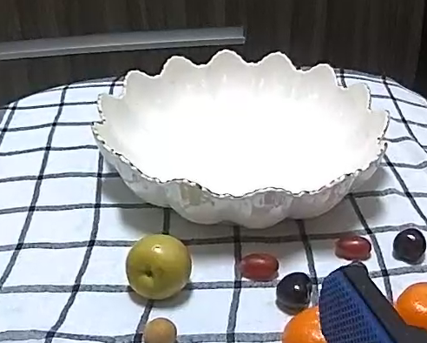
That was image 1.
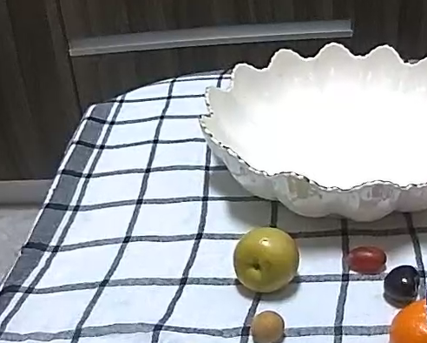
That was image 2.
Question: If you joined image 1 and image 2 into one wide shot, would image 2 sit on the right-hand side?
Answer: No.

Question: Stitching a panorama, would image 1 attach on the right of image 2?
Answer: Yes.

